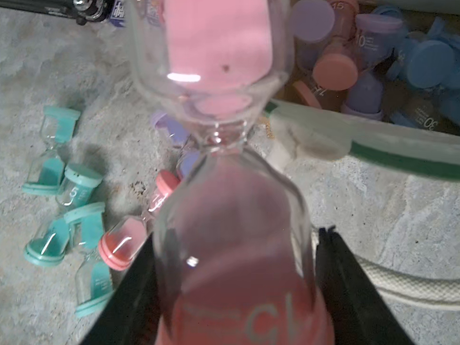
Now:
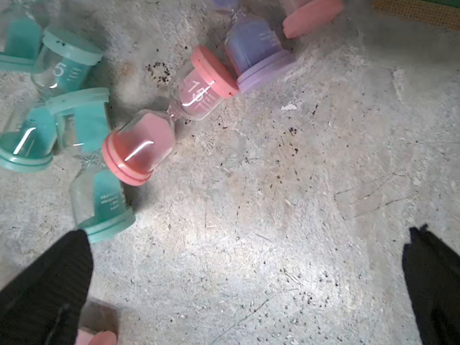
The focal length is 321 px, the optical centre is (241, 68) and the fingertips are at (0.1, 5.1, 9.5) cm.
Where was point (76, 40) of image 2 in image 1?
[85, 170]
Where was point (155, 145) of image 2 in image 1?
[133, 240]
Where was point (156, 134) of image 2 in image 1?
[134, 232]
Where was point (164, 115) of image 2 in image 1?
[139, 219]
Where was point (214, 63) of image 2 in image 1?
[169, 180]
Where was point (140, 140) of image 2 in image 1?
[123, 237]
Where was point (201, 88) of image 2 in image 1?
[160, 198]
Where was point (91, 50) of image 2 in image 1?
[94, 177]
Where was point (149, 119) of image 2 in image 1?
[130, 222]
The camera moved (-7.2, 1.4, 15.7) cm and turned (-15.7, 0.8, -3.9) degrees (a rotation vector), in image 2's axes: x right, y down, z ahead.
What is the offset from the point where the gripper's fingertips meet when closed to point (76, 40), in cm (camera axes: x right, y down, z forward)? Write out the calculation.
Same point in image 1: (85, 170)
Lens distortion: small, but non-square pixels can throw off triangulation
Depth ≈ 25.0 cm
Right of the camera ≈ -12.9 cm
Down from the camera ≈ -2.0 cm
From the fingertips = (right, down, depth) - fingertips = (-12.9, -2.0, 25.0) - (0.1, 5.1, 9.5) = (-13.0, -7.1, 15.5) cm
Is that point where the fingertips would close? no
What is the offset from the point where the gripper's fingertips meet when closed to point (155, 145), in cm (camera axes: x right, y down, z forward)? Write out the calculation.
Same point in image 1: (133, 240)
Lens distortion: small
With the camera's turn undone = (133, 240) rotated by (15.7, -0.8, 3.9) degrees = (131, 133)
Disparity in x = 131 - 155 = -24 px
Pixels from centre = 131 - 241 = -110 px
Depth = (focal length · move right - pixels from centre · move ahead) / disparity = (321 · (-7.2) - (-110) · 15.7) / (-24) = (-2311.2 - (-1727)) / (-24) = -584.2 / (-24) = 24.3 cm
Right of the camera ≈ -6.5 cm
Down from the camera ≈ 5.5 cm
From the fingertips = (right, down, depth) - fingertips = (-6.5, 5.5, 24.3) - (0.1, 5.1, 9.5) = (-6.6, 0.4, 14.8) cm
Is that point where the fingertips would close? no
